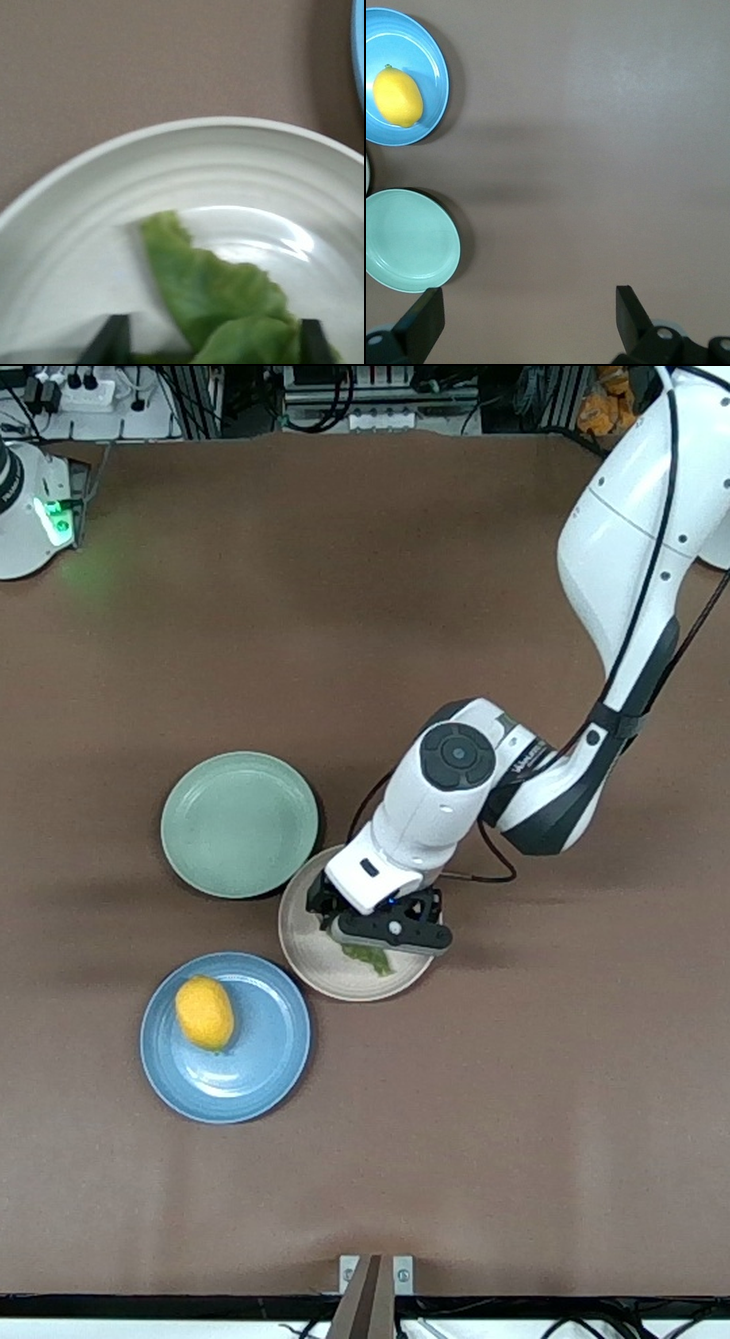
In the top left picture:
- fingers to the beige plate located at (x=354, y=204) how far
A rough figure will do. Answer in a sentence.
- The beige plate located at (x=354, y=204) sits 3 in from the gripper's fingertips.
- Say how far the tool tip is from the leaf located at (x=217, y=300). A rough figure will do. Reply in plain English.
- Distance from the fingertips to the leaf located at (x=217, y=300): 1 in.
